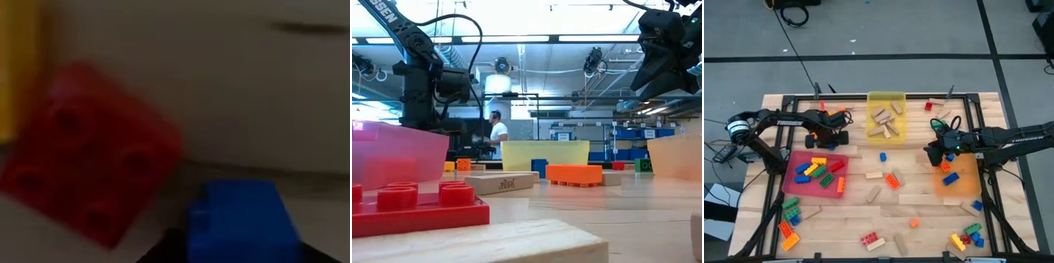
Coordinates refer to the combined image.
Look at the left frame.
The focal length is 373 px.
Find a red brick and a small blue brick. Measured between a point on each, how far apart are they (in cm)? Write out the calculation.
Red brick: at (88, 152), depth ≈ 8.0 cm
Small blue brick: at (244, 217), depth ≈ 8.6 cm
Difference in the image plane ≈ 3.7 cm
Depth difference = 8.6 - 8.0 = 0.6 cm
Straight-line distance = √(difference in the image plane² + depth difference²) = √(3.7² + 0.6²) = 3.7 cm
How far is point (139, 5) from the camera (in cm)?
8.8
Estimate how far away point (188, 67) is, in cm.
9.4
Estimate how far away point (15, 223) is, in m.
0.109
